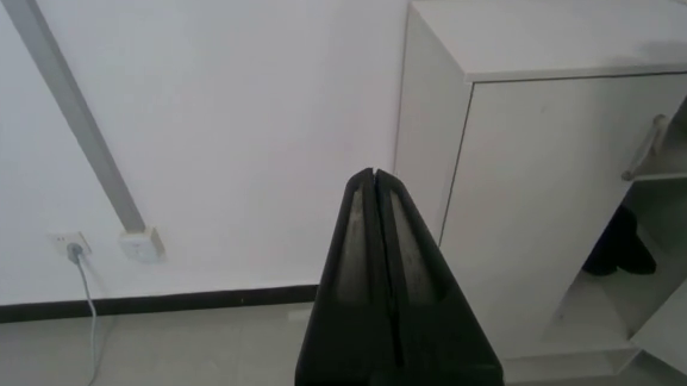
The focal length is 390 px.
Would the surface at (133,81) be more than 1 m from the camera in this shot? Nope.
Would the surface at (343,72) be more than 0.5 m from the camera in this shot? Yep.
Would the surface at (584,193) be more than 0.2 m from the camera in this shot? Yep.
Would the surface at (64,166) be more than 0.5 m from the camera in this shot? Yep.
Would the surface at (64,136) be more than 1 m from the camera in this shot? Nope.
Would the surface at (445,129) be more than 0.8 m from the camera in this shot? Nope.
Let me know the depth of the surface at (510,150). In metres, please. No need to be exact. Along the camera's viewing axis, the surface at (510,150) is 0.40 m out.
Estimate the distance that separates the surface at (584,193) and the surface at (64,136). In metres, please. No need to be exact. Straight-line distance, the surface at (584,193) to the surface at (64,136): 0.78 m.
